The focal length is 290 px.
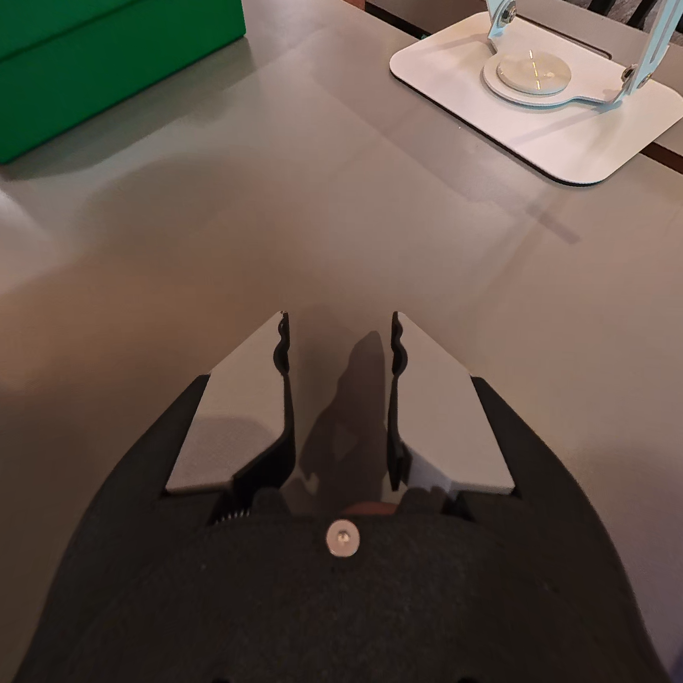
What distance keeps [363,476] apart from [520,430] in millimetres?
90

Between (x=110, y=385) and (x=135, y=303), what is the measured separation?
0.053m

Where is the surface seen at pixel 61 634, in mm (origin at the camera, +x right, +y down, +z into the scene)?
(-41, 43, 42)

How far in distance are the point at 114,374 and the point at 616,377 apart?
28.6 cm

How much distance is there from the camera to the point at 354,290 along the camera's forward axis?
185mm

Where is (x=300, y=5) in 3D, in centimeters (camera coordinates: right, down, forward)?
(-4.7, -38.7, 33.0)

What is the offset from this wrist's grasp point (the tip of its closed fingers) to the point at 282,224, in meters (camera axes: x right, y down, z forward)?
(-0.042, -0.070, 0.055)

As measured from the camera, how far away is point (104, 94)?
25.0cm

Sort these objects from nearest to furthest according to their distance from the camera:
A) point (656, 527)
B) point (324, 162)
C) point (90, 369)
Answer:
1. point (656, 527)
2. point (90, 369)
3. point (324, 162)

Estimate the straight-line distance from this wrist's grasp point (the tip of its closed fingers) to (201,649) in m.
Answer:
0.128

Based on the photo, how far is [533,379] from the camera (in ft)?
0.531

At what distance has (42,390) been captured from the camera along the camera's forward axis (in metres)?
0.163

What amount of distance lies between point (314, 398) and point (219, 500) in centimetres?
10.0

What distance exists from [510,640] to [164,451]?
0.073m

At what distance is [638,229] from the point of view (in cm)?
20.1

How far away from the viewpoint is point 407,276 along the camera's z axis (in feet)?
0.619

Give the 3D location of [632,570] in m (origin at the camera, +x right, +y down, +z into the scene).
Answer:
(0.130, 0.102, 0.128)

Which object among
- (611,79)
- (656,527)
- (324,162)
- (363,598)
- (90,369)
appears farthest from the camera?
(611,79)

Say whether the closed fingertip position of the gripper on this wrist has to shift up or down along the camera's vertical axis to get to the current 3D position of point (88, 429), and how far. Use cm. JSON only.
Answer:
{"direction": "down", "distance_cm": 6.2}

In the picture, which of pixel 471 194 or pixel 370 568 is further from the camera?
pixel 471 194

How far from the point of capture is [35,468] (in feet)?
0.484

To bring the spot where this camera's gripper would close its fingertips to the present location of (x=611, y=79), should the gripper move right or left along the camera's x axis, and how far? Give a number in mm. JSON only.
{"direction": "right", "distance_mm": 242}

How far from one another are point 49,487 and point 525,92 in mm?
433

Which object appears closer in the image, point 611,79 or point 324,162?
point 324,162

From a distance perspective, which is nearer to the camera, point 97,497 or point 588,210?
point 97,497

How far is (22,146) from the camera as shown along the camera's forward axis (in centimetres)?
23.2

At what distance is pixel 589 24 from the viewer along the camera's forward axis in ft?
0.999
